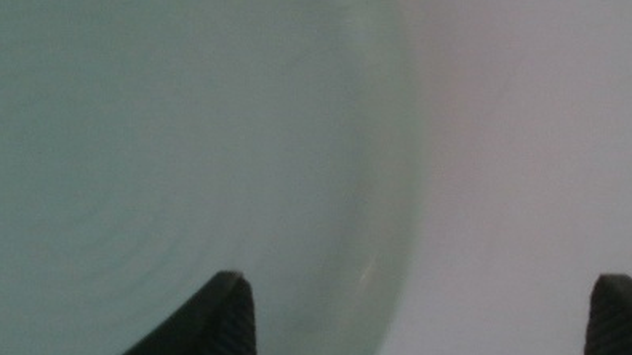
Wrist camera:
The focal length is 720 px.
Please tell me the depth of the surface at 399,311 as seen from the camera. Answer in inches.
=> Roughly 7.4 inches.
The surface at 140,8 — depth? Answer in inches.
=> Roughly 7.1 inches.
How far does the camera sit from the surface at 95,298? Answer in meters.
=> Roughly 0.195 meters.
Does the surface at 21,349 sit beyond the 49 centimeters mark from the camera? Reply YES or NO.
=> NO.
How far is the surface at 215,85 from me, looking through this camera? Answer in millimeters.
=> Roughly 181 millimeters.
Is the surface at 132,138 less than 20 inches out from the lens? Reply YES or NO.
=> YES.
